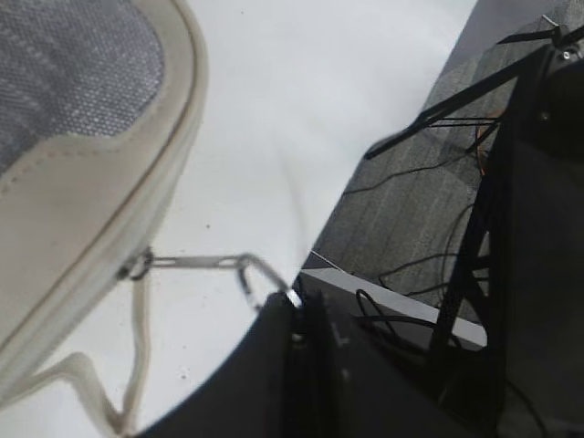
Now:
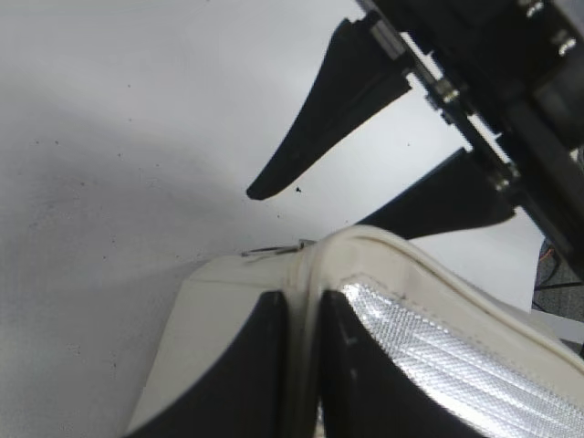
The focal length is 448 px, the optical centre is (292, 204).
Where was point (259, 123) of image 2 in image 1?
out of view
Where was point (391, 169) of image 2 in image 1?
[210, 18]
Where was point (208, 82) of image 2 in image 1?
out of view
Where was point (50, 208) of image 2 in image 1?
out of view
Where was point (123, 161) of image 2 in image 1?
out of view
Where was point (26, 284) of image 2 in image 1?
out of view
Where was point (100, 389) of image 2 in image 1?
out of view
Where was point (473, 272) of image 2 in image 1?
[278, 143]
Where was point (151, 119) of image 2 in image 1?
out of view
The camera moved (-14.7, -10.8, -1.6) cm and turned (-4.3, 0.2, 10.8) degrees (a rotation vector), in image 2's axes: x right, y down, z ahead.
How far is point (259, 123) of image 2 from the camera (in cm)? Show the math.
Same point in image 1: out of view, so can't triangulate
Depth by eye ~ 27.5 cm
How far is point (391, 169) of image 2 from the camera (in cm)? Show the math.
Same point in image 1: (210, 18)
Lens distortion: small
Without the rotation = (210, 18) rotated by (4.3, -0.2, -10.8) degrees = (168, -3)
Disparity in x = 168 - 391 = -223 px
Pixels from centre = 168 - 292 = -124 px
Depth = (focal length * move right - pixels from centre * move ahead) / disparity = (448 * (-14.7) - (-124) * (-1.6)) / (-223) = (-6585.6 - 198.4) / (-223) = -6784 / (-223) = 30.4 cm
